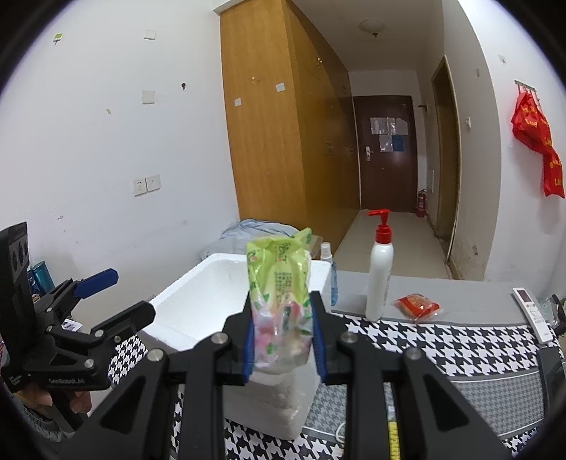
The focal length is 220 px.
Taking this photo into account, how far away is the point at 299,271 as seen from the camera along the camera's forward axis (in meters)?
0.11

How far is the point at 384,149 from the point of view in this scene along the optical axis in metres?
3.12

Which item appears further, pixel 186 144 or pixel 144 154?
pixel 186 144

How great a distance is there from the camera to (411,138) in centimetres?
281.8

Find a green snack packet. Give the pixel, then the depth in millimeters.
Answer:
(279, 294), 99 millimeters

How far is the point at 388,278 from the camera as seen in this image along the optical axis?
32.4 centimetres

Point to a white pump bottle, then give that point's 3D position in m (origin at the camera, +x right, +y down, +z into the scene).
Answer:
[378,277], at (0.153, 0.058, 0.321)

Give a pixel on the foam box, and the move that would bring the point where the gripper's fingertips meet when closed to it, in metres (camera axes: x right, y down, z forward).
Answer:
(212, 294), offset (-0.102, 0.039, 0.159)

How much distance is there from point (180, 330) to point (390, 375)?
24.1 cm

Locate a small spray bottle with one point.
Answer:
[334, 283]

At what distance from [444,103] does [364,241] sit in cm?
200.5

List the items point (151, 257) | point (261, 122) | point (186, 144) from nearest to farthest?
point (151, 257) < point (186, 144) < point (261, 122)

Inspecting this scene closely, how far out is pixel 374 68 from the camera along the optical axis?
8.350ft

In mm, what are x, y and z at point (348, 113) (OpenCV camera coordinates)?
(956, -1873, 2701)

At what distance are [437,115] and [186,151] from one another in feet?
8.70

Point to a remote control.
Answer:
(532, 312)

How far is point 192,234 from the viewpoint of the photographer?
1328mm

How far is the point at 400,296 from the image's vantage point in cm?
39.9

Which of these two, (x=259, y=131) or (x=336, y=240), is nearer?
(x=259, y=131)

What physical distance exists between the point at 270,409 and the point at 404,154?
3.83 metres

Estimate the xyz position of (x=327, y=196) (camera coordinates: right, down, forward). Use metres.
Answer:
(0.394, -0.400, 1.891)

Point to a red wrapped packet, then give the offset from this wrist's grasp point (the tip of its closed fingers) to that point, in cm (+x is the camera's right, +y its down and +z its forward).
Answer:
[418,303], offset (25.2, 8.1, 20.7)

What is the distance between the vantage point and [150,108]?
889mm
